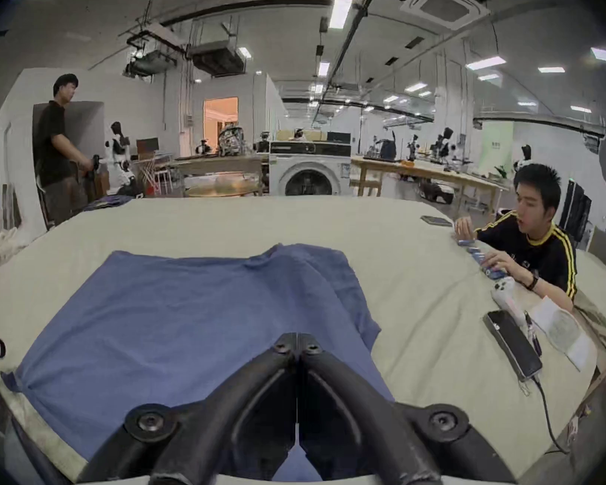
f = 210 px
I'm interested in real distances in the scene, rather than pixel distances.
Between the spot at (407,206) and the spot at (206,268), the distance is 37.3 in.
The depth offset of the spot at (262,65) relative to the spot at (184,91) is 74.9 in.
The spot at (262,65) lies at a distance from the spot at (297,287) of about 373.1 in.
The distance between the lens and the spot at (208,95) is 197.1 in.
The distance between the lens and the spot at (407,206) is 38.4 in.
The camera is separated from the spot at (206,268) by 17.1 in.
